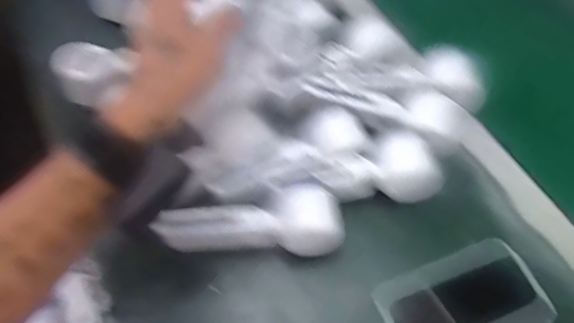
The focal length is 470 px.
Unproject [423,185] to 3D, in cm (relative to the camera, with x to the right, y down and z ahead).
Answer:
(13.9, 2.4, 47.2)

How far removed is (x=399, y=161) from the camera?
0.471m

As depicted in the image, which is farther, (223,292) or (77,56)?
(77,56)

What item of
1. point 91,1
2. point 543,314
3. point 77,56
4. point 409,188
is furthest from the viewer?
point 91,1

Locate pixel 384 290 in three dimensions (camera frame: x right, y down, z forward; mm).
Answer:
(91, 120, 431)

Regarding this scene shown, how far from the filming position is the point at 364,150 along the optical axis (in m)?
0.475

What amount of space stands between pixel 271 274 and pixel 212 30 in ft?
0.732

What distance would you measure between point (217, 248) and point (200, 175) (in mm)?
73

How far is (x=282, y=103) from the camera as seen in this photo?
1.647 ft

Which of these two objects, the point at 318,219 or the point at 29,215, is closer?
the point at 29,215

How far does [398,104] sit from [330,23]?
135 millimetres

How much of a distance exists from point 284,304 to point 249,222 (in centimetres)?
8.3

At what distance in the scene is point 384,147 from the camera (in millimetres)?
475

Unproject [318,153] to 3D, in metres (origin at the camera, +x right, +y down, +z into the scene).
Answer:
(0.033, -0.007, 0.475)

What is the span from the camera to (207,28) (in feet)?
1.206

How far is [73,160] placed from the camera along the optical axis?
34.5 cm

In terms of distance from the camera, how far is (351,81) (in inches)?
20.72

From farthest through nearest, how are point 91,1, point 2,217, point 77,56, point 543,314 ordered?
1. point 91,1
2. point 77,56
3. point 543,314
4. point 2,217

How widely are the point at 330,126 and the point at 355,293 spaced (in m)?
0.168

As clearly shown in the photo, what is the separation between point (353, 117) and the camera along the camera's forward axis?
49.1cm

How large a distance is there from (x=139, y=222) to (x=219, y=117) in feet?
0.517

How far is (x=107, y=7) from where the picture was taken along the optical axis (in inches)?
24.67
